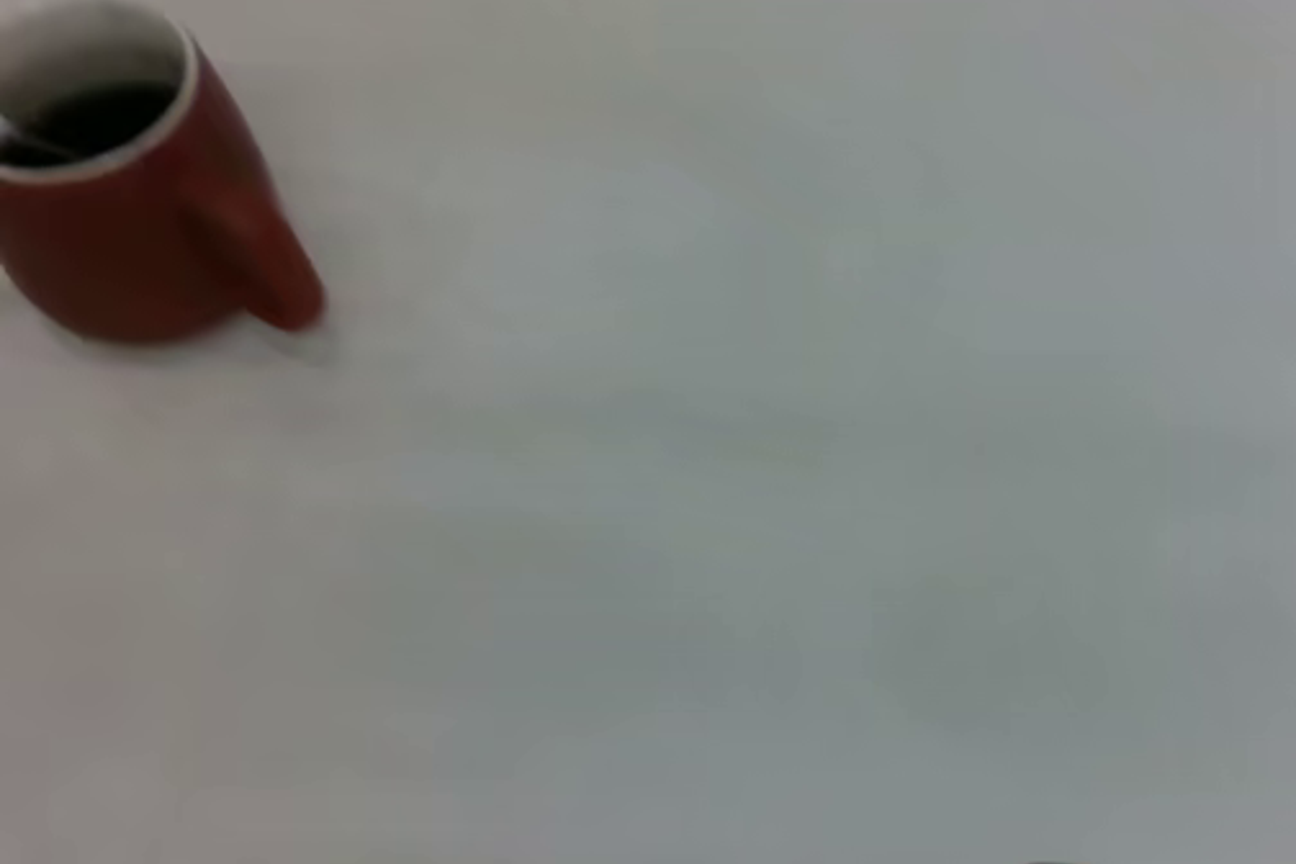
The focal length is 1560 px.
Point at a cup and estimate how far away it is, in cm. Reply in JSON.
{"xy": [129, 225], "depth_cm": 51.9}
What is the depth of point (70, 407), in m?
0.555
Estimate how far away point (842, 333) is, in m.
0.582
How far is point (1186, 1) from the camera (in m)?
0.666
